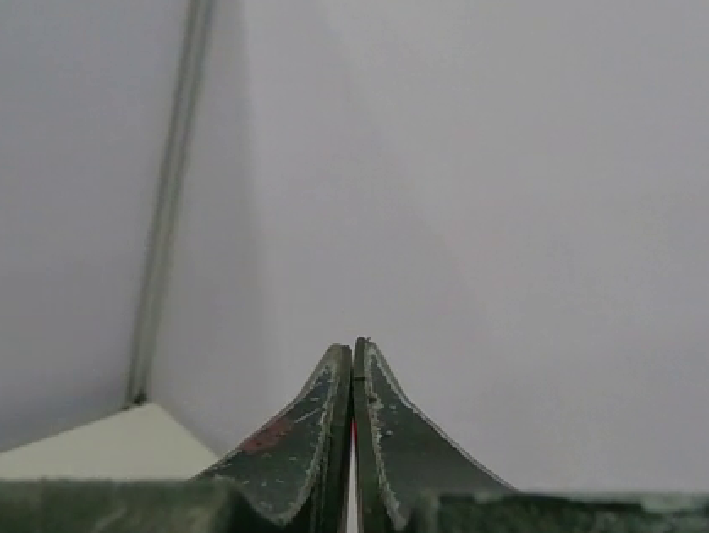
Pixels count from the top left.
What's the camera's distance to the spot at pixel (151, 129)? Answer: Roughly 104.9 cm from the viewpoint.
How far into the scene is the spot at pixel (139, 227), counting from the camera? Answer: The depth is 111.6 cm.
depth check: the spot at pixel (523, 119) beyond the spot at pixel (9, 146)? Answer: No.
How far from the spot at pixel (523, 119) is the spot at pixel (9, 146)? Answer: Somewhere around 66.7 cm.
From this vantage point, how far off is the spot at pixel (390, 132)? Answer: The spot at pixel (390, 132) sits about 84.3 cm away.
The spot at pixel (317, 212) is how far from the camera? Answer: The depth is 94.0 cm.
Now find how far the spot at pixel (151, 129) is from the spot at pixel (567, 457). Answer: About 77.2 cm apart.
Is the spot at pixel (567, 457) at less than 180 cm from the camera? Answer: Yes.
